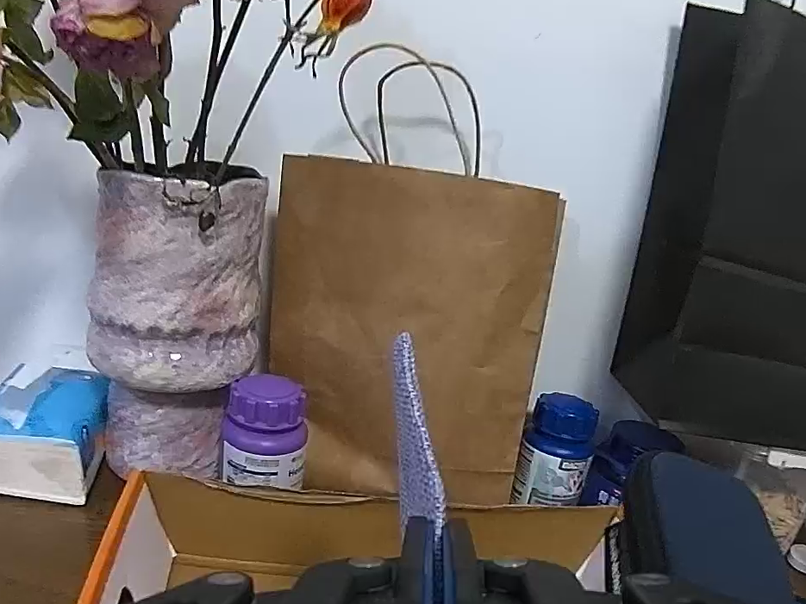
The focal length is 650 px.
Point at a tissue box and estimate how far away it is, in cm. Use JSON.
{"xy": [33, 442], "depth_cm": 38.7}
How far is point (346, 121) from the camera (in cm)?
46.9
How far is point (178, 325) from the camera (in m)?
0.393
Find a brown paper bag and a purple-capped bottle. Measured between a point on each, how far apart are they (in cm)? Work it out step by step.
Brown paper bag: at (382, 251), depth ≈ 44.0 cm
Purple-capped bottle: at (262, 426), depth ≈ 41.9 cm
Gap in the image plane ≈ 14.3 cm
Depth gap = 44.0 - 41.9 = 2.1 cm
Total distance = √(gap in the image plane² + depth gap²) = √(14.3² + 2.1²) = 14.5 cm
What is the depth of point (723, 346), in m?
0.423
